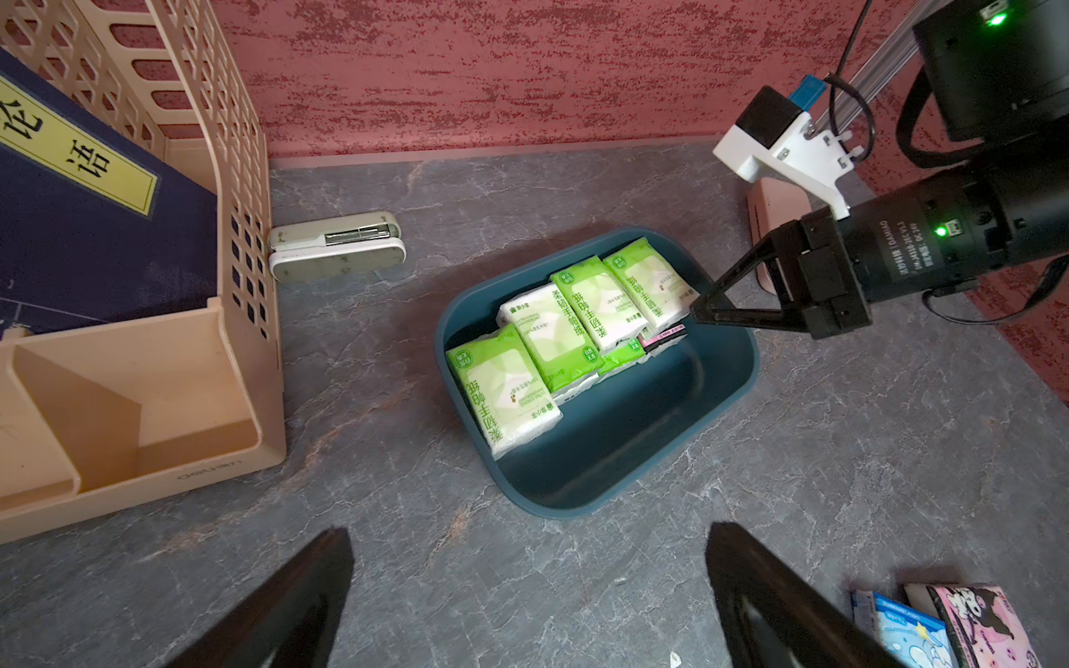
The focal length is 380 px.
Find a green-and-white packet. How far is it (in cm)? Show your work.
Position in the image: (614, 321)
Opposite edges: (575, 264), (626, 341)
Size in the image = √((626 − 575)² + (341 − 264)²) = 92 px
Actual size ≈ 7.4 cm
Depth = focal length × actual size ÷ size in the image = 380 × 7.4 ÷ 92 = 30.6 cm
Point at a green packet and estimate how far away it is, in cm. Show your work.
Position in the image: (514, 407)
Opposite edges: (478, 338), (529, 440)
Size in the image = √((529 − 478)² + (440 − 338)²) = 114 px
Actual size ≈ 7.3 cm
Depth = focal length × actual size ÷ size in the image = 380 × 7.3 ÷ 114 = 24.3 cm
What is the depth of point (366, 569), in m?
0.242
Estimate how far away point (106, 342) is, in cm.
19.1
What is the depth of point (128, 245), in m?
0.226
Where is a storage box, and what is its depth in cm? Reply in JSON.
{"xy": [142, 407], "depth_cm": 24.7}
